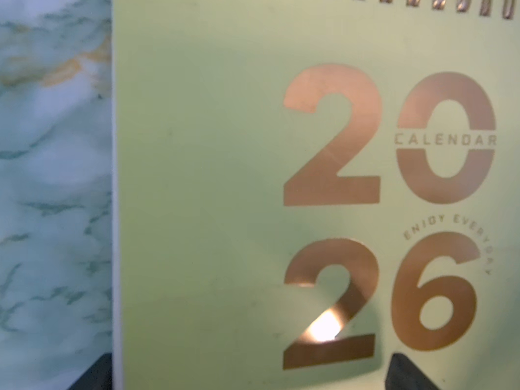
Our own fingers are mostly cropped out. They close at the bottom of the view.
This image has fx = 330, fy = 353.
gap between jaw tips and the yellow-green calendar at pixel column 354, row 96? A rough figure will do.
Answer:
About 8 cm
